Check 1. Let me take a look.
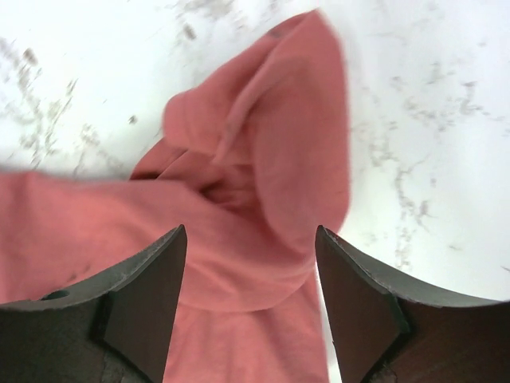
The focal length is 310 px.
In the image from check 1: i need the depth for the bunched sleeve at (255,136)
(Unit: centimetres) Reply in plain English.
The bunched sleeve at (255,136) is at a depth of 17.6 centimetres.
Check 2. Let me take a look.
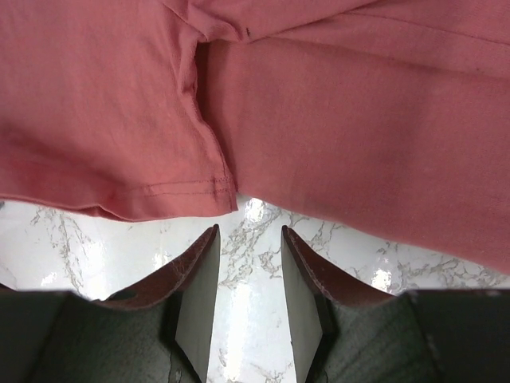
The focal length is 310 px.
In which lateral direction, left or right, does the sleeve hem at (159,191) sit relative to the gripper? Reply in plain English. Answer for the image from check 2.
To grasp the sleeve hem at (159,191), the jaws have to slide left.
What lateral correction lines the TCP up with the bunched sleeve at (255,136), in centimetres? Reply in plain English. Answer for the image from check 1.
The lateral offset of the bunched sleeve at (255,136) from the gripper fingertips is 0.3 centimetres to the right.
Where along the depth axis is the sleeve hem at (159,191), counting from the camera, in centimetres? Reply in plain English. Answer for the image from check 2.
The sleeve hem at (159,191) is at a depth of 20.2 centimetres.
